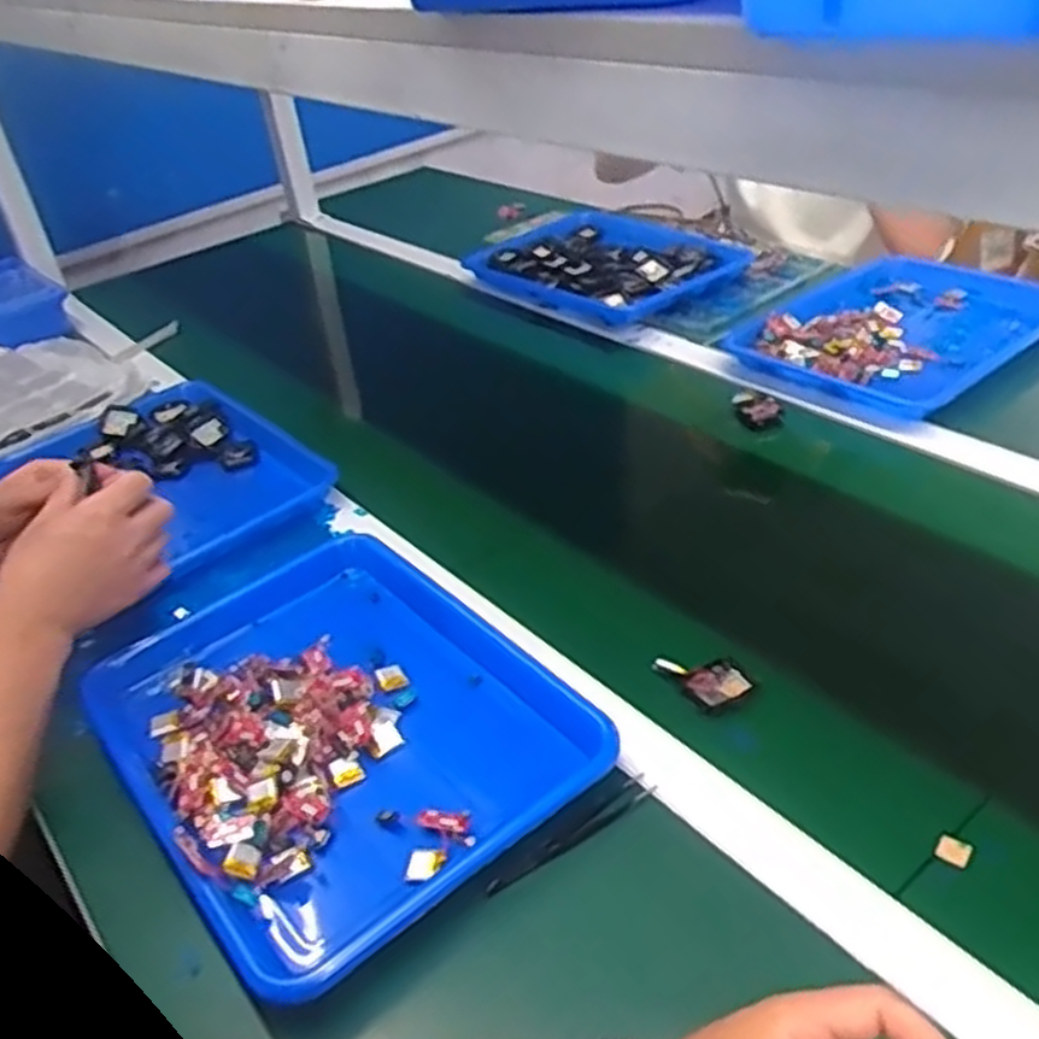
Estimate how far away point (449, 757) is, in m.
0.618
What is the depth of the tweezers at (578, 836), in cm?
57.0
